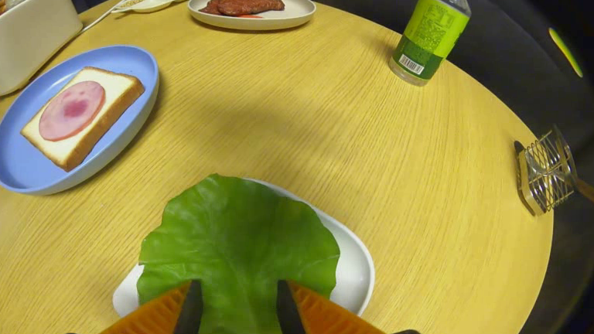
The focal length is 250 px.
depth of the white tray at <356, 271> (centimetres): 16
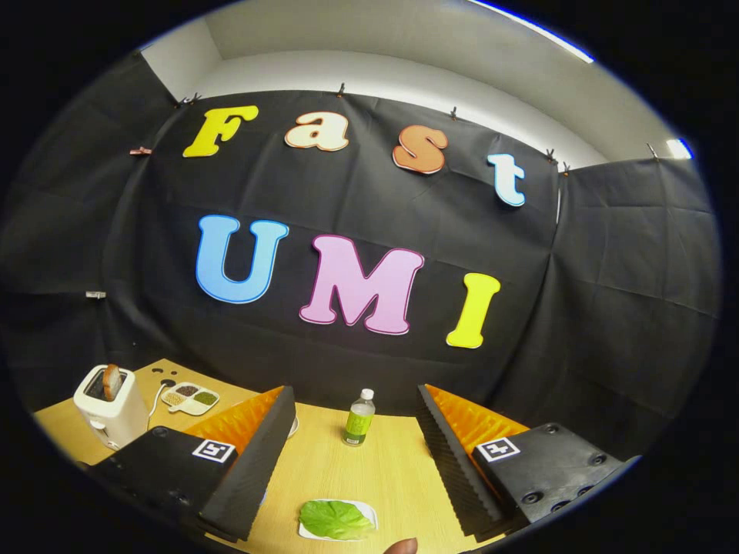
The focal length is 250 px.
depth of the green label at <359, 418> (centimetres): 52
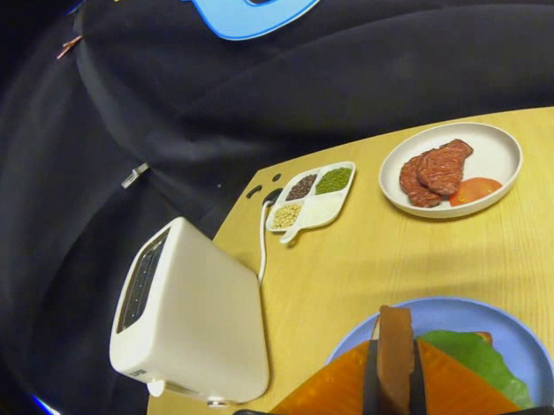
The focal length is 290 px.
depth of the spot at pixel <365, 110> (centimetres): 57
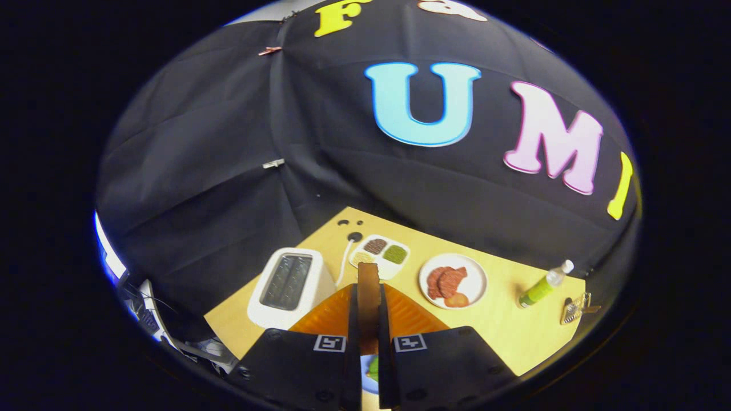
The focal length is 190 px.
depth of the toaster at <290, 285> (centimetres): 32
